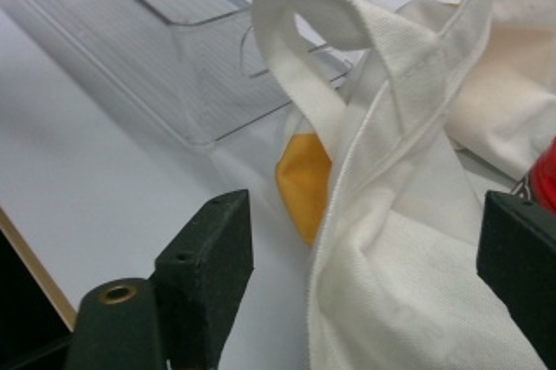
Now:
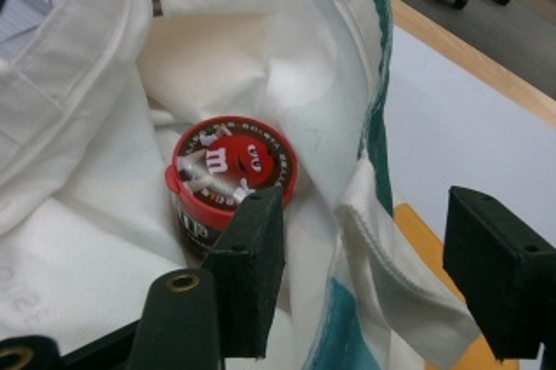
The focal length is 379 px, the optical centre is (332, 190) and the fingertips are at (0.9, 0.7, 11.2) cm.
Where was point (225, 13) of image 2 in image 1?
[524, 29]
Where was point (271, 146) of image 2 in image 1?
out of view
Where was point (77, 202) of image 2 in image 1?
[413, 216]
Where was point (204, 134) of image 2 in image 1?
out of view
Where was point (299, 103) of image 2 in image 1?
out of view
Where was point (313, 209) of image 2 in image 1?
out of view
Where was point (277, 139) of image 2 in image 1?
out of view
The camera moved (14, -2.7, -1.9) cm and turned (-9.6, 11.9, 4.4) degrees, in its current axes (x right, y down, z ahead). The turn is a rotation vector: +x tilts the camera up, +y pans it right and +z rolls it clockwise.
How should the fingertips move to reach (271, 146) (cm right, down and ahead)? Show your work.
Match in image 1: out of view, so can't triangulate
Depth by eye ≈ 20.7 cm
Right of the camera = (x − centre x) × depth ÷ focal length = (271 − 332) × 20.7 ÷ 379 = -3.3 cm
Down from the camera = (y − centre y) × depth ÷ focal length = (146 − 190) × 20.7 ÷ 379 = -2.4 cm
From the fingertips = (right, down, depth) − fingertips = (-3.3, -2.4, 20.7) − (0.9, 0.7, 11.2) = (-4.2, -3.1, 9.5) cm
If I closed now, would that point be between the fingertips? no
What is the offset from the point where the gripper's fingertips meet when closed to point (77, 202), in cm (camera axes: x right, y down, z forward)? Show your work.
Match in image 1: (413, 216)
Lens distortion: small
Without the rotation = (413, 216) rotated by (9.6, -11.9, -4.4) degrees = (332, 149)
Shift in x = 332 − 77 = 255 px
Pixels from centre = 332 − 332 = 0 px
Depth = (focal length × move right − pixels from centre × move ahead) ÷ shift = (379 × 14 − 0 × (-1.9)) ÷ 255 = (5306 − 0) ÷ 255 = 5306 ÷ 255 = 20.8 cm
Right of the camera ≈ -14.2 cm
Down from the camera ≈ 0.7 cm
From the fingertips = (right, down, depth) − fingertips = (-14.2, 0.7, 20.8) − (0.9, 0.7, 11.2) = (-15.1, 0.0, 9.6) cm
If I closed now, would that point be between the fingertips? no
